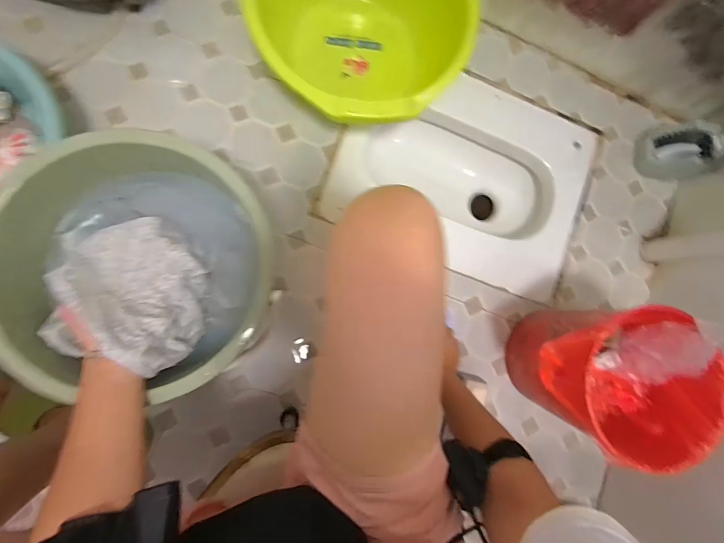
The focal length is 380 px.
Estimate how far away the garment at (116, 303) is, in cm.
45.8
